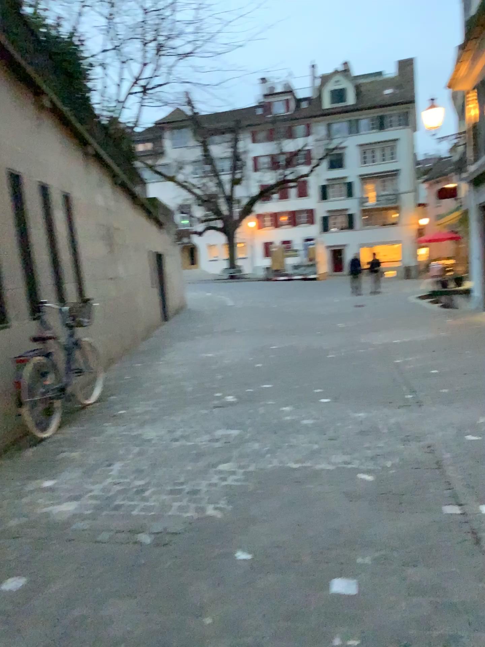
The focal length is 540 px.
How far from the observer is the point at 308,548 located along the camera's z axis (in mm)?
2625

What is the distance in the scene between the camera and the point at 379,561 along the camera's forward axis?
8.20ft

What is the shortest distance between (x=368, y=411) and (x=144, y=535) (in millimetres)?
2661

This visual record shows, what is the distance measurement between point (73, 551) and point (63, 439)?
1889 mm

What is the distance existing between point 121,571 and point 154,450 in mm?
1633

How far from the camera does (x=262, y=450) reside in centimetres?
403

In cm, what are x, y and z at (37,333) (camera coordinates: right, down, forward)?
(-183, 15, 482)

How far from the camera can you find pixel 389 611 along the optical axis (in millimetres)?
2145

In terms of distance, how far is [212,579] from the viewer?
240cm

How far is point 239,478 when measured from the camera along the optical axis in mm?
3529

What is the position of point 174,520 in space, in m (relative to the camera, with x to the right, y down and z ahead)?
(-0.37, 1.13, 2.97)

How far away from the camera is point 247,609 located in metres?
2.18

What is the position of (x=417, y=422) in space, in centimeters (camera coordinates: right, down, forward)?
(149, 90, 455)

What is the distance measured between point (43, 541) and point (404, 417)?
312 cm

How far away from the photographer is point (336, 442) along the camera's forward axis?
4.15m

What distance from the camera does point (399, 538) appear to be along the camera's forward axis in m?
2.70
